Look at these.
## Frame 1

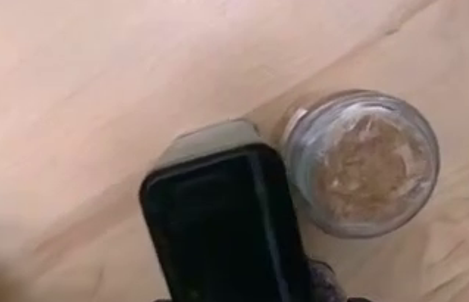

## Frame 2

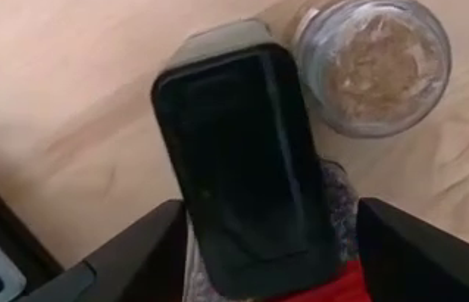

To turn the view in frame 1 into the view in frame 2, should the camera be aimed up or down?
Down.
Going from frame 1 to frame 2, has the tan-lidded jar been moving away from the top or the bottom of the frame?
The bottom.
